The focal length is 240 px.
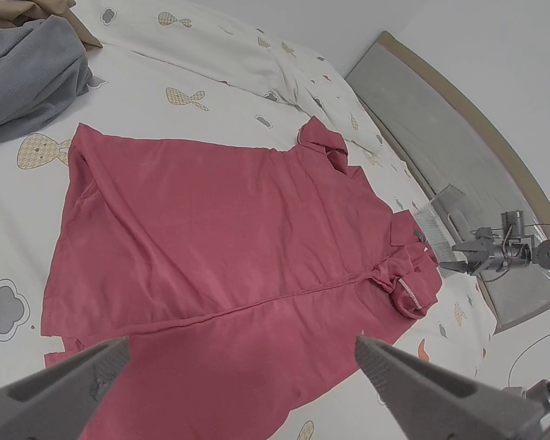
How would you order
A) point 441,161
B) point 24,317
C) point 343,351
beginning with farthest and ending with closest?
point 441,161 → point 343,351 → point 24,317

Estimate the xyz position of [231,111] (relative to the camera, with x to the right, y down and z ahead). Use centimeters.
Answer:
(-8.2, -21.6, 45.0)

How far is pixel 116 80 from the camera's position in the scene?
31.9cm

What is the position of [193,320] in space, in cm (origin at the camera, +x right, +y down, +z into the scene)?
(-6.7, 8.6, 18.9)

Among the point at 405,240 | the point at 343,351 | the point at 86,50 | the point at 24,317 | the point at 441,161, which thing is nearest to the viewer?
the point at 24,317

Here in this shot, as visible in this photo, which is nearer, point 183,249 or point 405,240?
point 183,249

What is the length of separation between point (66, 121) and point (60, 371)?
31.9 cm

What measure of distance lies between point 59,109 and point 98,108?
6.4 cm

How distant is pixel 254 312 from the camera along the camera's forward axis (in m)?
0.224

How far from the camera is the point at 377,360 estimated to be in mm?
78

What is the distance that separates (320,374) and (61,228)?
0.921ft

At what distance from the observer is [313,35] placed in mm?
999

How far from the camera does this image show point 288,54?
90.1 cm

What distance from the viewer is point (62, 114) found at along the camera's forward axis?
0.225 m

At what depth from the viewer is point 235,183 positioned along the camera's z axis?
321mm

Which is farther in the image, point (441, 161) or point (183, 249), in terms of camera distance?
point (441, 161)

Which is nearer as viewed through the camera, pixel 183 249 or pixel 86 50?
pixel 183 249

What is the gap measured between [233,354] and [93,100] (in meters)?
0.380

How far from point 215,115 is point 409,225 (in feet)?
1.634

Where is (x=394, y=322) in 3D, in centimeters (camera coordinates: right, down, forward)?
(19.0, 15.7, 34.7)

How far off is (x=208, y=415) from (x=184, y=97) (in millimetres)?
463

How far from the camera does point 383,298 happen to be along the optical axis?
0.362 m

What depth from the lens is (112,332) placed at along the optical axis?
14.8 cm
